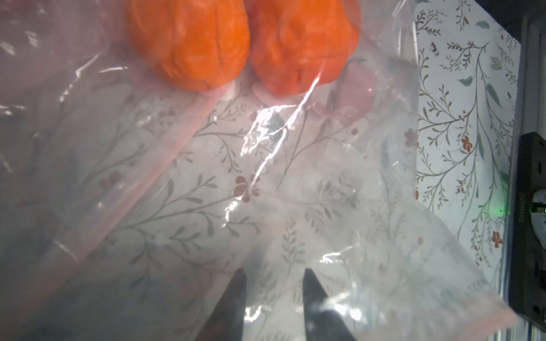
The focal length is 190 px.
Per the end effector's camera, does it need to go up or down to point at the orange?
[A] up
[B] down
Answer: A
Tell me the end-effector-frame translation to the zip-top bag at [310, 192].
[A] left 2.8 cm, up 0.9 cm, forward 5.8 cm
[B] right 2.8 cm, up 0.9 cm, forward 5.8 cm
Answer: B
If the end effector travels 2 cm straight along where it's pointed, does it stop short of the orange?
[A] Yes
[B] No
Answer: A
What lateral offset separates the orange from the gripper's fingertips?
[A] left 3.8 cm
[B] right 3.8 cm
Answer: A
